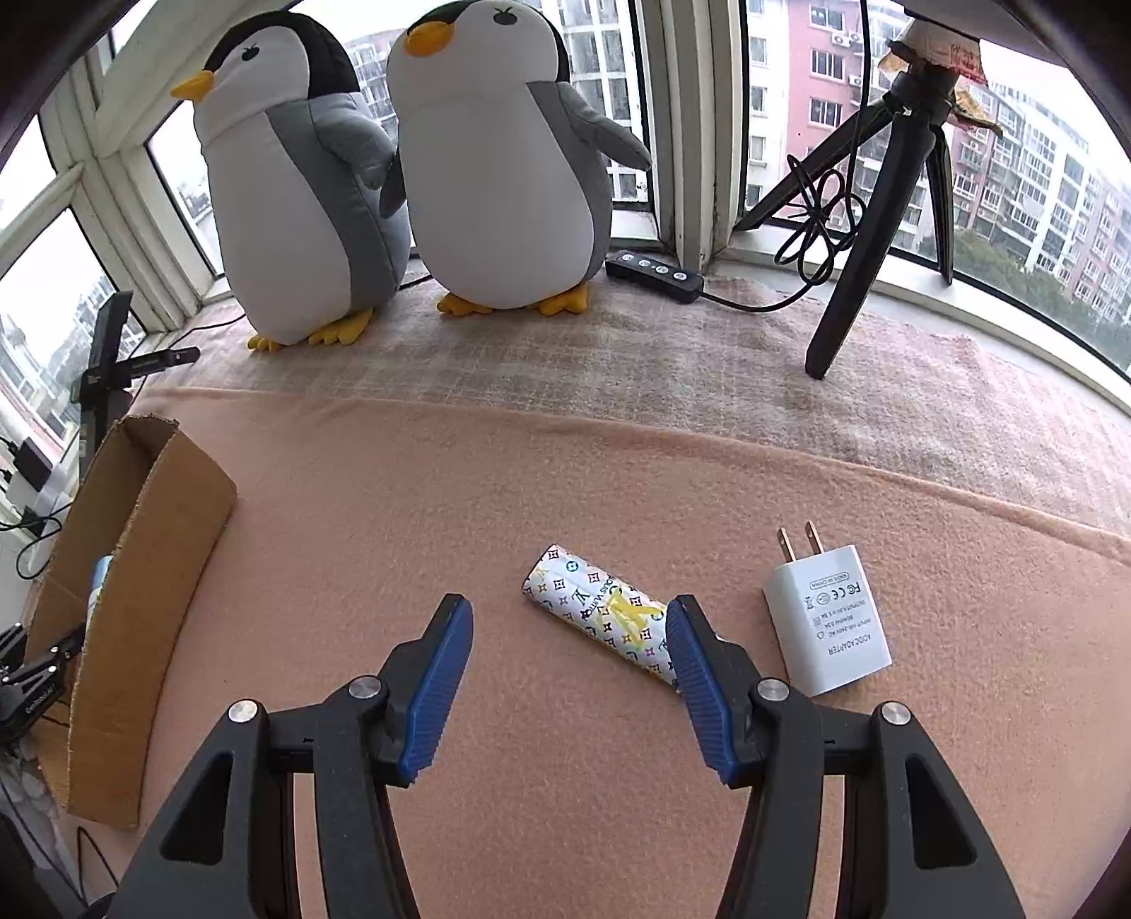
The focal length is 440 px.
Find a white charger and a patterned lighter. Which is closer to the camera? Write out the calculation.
White charger: at (828, 622), depth: about 12.0 cm
Patterned lighter: at (601, 611), depth: about 14.8 cm
Depths: 12.0 < 14.8
Closer: white charger
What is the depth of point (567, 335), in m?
0.25
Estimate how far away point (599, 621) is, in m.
0.15
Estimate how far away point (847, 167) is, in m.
0.16
